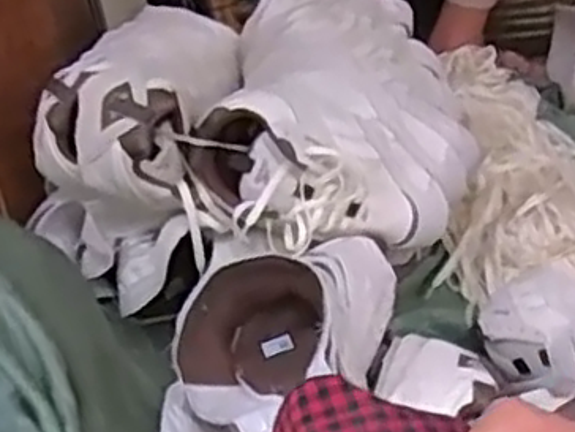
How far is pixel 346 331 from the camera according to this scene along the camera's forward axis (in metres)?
0.786

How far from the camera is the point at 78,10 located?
3.815ft

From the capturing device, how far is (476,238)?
3.409 feet

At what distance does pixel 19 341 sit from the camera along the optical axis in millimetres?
732

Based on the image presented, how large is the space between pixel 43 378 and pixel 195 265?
0.735ft

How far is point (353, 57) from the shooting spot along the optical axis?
1.007 meters

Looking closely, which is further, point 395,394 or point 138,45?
point 138,45

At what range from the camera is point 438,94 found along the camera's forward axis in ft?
3.399

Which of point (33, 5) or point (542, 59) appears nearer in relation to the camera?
point (33, 5)

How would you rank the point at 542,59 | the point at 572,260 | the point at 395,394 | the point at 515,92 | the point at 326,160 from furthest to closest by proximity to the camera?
1. the point at 542,59
2. the point at 515,92
3. the point at 572,260
4. the point at 326,160
5. the point at 395,394

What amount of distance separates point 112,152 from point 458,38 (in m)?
0.751

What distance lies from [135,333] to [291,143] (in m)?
0.298

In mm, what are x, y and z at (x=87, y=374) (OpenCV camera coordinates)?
(-152, 121, 750)

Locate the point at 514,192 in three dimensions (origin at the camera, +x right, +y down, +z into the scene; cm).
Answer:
(26.2, -2.7, 109.4)

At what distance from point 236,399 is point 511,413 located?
49.5 cm

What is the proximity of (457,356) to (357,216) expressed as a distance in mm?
166

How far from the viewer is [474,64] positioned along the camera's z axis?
133.9 cm

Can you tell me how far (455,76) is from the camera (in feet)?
4.396

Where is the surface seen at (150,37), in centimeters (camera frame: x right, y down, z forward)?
(-14.8, -19.4, 105.1)

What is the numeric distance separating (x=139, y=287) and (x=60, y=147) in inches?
6.61

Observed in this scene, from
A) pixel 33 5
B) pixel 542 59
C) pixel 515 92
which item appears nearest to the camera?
pixel 33 5

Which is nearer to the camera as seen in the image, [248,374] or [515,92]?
[248,374]

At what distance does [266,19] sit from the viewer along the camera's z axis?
3.495ft
